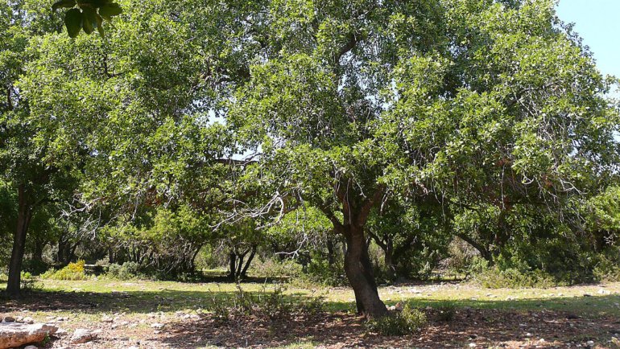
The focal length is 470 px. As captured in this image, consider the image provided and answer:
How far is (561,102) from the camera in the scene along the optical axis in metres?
6.76

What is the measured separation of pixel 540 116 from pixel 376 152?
2451 millimetres

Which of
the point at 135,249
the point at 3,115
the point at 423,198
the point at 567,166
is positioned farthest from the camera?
the point at 135,249

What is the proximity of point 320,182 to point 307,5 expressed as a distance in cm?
336

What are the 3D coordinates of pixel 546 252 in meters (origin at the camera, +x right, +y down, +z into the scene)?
(10.13, 3.36, 20.02)

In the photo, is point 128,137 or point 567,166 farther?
point 128,137

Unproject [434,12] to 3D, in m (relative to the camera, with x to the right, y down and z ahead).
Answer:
(2.34, -3.05, 8.79)

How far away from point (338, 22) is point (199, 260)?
122ft

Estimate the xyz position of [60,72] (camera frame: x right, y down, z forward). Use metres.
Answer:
(-4.83, -1.97, 9.05)

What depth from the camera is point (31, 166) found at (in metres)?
13.4

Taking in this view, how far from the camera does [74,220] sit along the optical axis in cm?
1438

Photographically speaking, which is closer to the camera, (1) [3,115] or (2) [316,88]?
(2) [316,88]

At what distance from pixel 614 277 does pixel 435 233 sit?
7.21 meters

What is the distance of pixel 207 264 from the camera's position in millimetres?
46812

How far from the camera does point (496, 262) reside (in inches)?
806

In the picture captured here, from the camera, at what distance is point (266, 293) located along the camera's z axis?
11969 mm

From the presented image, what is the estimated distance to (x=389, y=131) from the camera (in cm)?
728

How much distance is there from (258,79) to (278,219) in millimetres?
2510

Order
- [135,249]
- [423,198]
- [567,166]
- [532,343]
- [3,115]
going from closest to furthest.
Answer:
[567,166], [532,343], [423,198], [3,115], [135,249]

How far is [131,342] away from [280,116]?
4.89 metres

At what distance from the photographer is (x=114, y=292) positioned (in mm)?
18234

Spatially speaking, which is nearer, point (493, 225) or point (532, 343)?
point (532, 343)

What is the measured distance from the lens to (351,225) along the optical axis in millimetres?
10391
